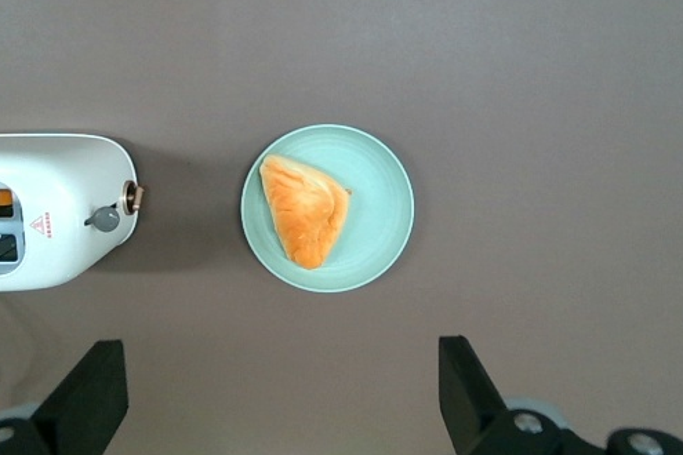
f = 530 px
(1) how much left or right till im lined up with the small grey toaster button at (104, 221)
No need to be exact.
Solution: The side-to-side move that centers the gripper on the small grey toaster button at (104, 221) is 8 in to the left.
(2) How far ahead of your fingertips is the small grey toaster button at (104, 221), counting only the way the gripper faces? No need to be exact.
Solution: In the gripper's forward direction, the gap from the tips to the small grey toaster button at (104, 221) measures 14 in.
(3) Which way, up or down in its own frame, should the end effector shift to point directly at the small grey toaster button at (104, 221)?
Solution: In the tool frame, the vertical direction toward the small grey toaster button at (104, 221) is down.
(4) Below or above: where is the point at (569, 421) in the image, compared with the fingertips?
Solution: In the image, the point at (569, 421) is below the fingertips.
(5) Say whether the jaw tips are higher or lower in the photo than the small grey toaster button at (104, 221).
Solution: The jaw tips are lower in the photo.
